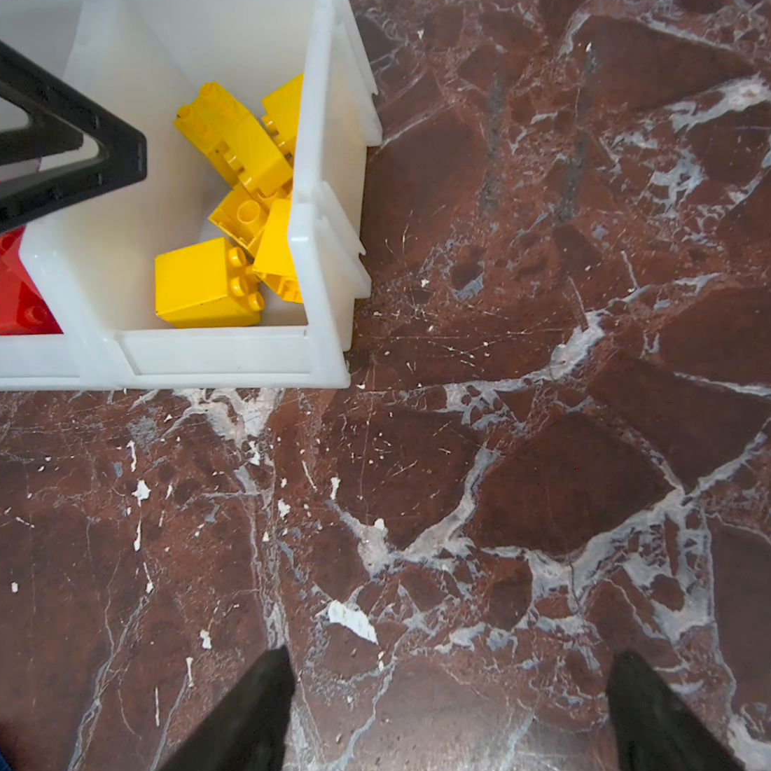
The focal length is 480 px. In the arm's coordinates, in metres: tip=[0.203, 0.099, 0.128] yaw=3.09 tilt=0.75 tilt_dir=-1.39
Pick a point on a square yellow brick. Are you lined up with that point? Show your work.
Square yellow brick: at (206, 274)
Spot straight below the gripper: (497, 596)
Offset right in the picture ≈ -0.136 m
Offset up in the picture ≈ 0.143 m
Picture right, in the arm's axes = (cos(yaw), sin(yaw)) = (cos(3.09), sin(3.09)) = (-0.999, 0.052)
Picture up, in the arm's axes = (-sin(yaw), cos(yaw)) = (-0.052, -0.999)
Move = offset right * picture right + offset up * picture up = -0.136 * (-0.999, 0.052) + 0.143 * (-0.052, -0.999) = (0.128, -0.150) m
Target = tip + move = (0.203, 0.099) + (0.128, -0.150) = (0.331, -0.051) m
Length of the move = sqrt(0.128^2 + (-0.150)^2) = 0.197 m
Lined up (within 0.02 m)? 0.197 >= 0.02, so no
